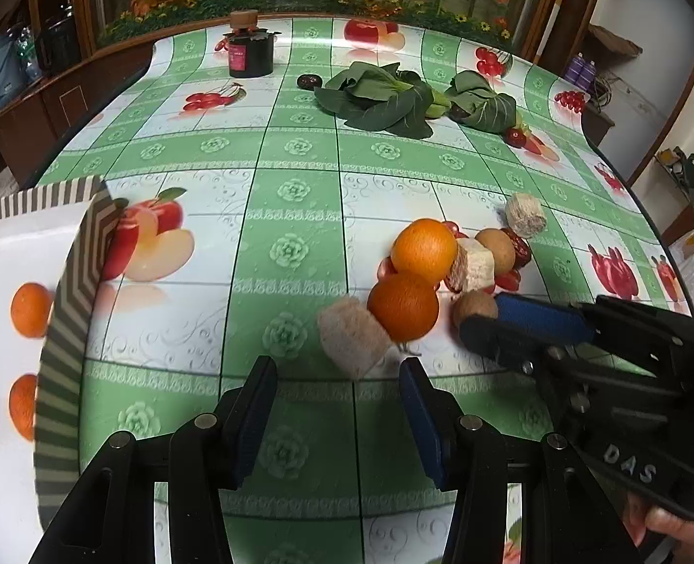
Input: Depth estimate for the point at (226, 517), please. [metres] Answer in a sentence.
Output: The distance from the camera to the point at (226, 517) is 0.085 metres.
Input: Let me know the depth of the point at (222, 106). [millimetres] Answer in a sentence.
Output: The z-distance from the camera to the point at (222, 106) is 246 millimetres.
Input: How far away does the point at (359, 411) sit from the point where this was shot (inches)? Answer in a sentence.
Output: In this image, the depth of the point at (359, 411) is roughly 4.7 inches.
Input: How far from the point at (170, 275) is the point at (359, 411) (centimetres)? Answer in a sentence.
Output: The vector from the point at (359, 411) to the point at (170, 275) has a length of 11.7 centimetres.
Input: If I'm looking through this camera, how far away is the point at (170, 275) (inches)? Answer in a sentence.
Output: The z-distance from the camera to the point at (170, 275) is 5.6 inches.
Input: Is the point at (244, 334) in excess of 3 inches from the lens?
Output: yes
